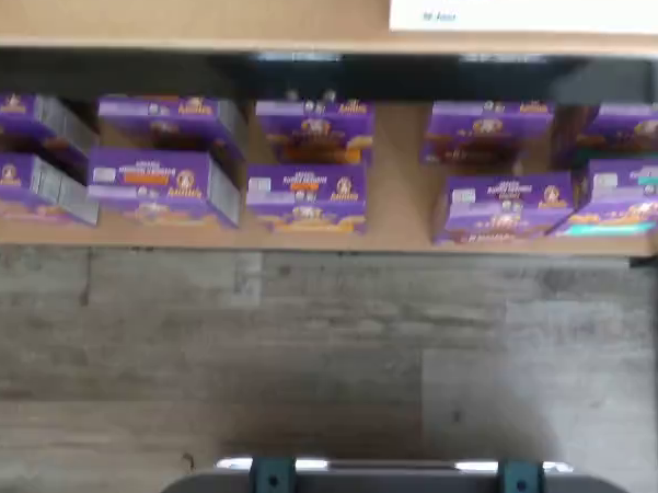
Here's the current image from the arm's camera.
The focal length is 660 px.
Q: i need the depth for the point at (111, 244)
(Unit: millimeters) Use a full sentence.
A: The point at (111, 244) appears at a camera distance of 978 mm.
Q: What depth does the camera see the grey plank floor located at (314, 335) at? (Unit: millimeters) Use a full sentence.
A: The distance between the lens and the grey plank floor located at (314, 335) is 999 mm.
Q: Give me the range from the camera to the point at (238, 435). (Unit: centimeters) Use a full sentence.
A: Relative to the camera, the point at (238, 435) sits at a depth of 98.4 cm.
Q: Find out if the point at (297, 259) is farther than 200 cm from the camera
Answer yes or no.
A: no
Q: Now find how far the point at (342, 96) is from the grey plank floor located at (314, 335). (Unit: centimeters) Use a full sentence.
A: The Euclidean distance from the grey plank floor located at (314, 335) to the point at (342, 96) measures 67.7 cm.
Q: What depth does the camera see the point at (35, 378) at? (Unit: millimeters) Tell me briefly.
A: The point at (35, 378) is at a depth of 1015 mm.
